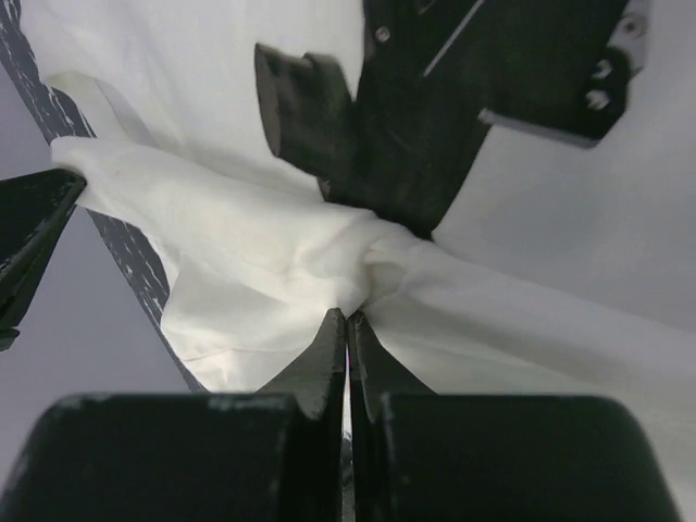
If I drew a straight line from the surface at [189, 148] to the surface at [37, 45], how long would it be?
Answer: I'd say 12.0 centimetres.
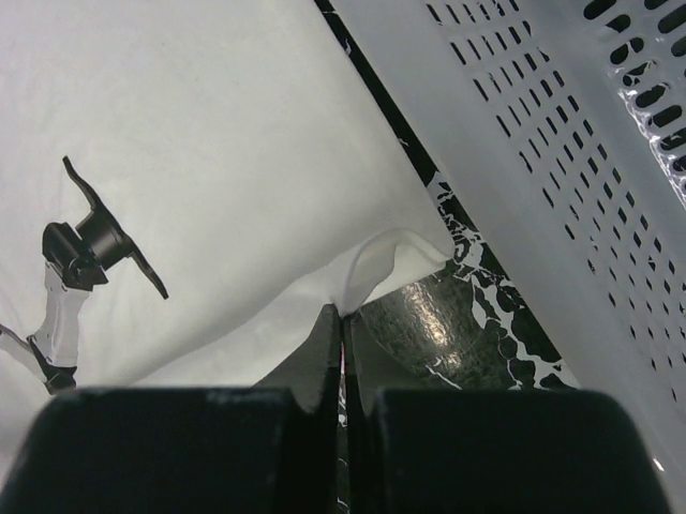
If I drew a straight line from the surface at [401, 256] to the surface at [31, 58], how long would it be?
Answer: I'd say 26.8 centimetres.
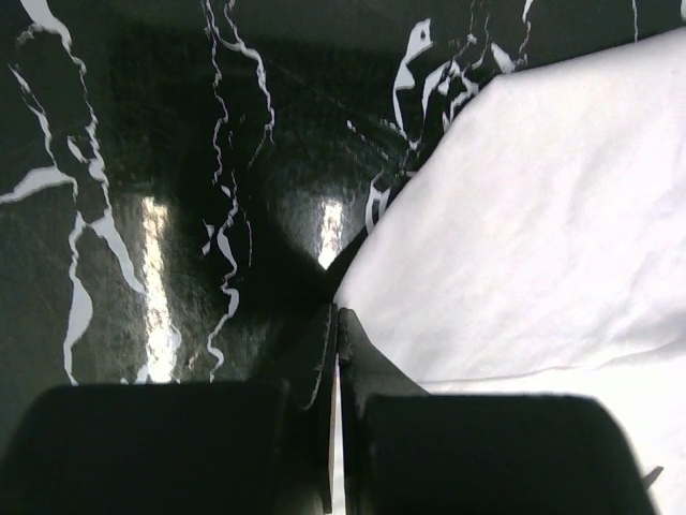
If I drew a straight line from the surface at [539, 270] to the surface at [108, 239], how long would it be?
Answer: I'd say 16.2 centimetres.
